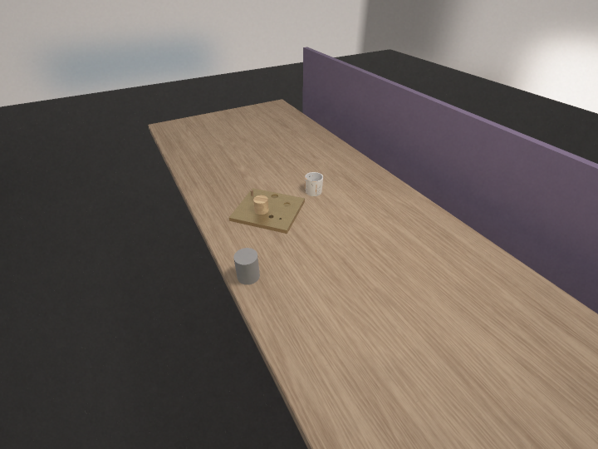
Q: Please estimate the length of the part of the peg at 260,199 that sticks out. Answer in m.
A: 0.034 m
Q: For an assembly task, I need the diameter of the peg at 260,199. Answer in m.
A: 0.035 m
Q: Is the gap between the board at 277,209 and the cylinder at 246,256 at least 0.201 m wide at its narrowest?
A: No
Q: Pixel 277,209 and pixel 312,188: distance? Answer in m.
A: 0.118 m
